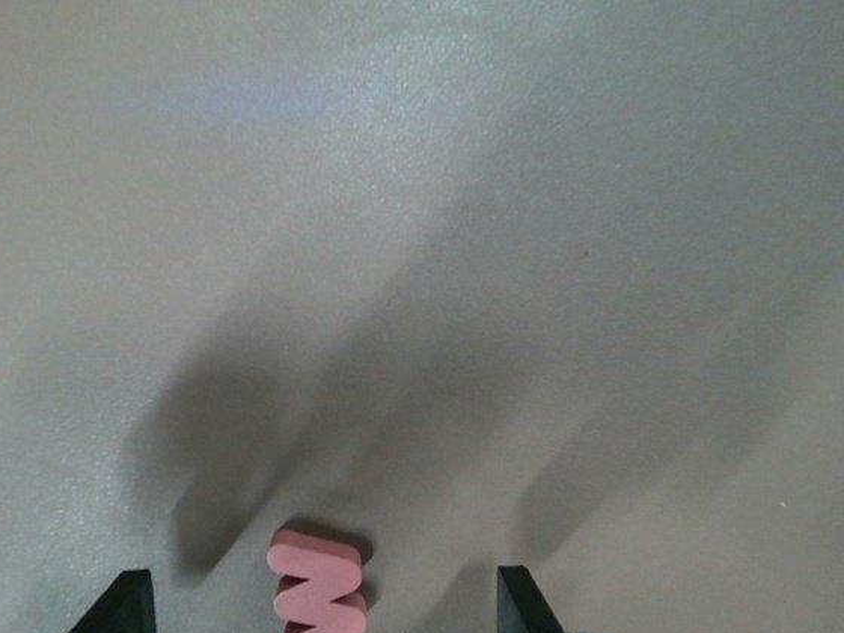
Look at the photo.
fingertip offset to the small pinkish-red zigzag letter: 0.001 metres to the left / 0.006 metres up / 0.007 metres back
